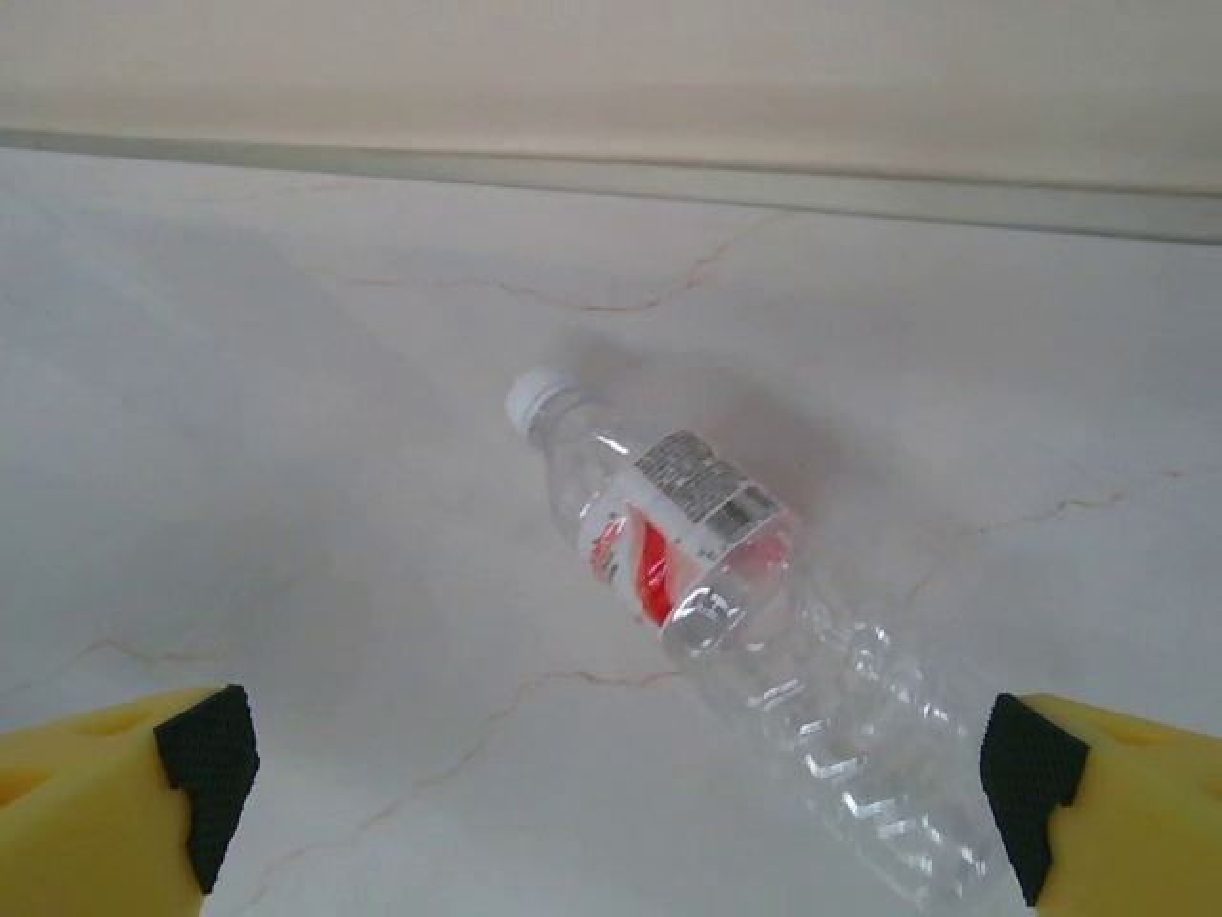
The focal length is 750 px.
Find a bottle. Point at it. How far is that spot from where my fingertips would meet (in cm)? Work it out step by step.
Where the fingertips would meet: pixel (618, 727), depth ≈ 9.4 cm
Bottle: pixel (833, 698), depth ≈ 26.9 cm
Forward = object depth − fingertip depth = 26.9 − 9.4 = 17.5 cm
Right of the fingertips ≈ 8.0 cm
Down from the fingertips ≈ 5.2 cm
Straight-line distance = √(forward² + right² + down²) = √(17.5² + 8.0² + 5.2²) = 19.9 cm
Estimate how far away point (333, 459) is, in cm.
37.3
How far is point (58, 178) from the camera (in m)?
0.544
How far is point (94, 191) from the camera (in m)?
0.524
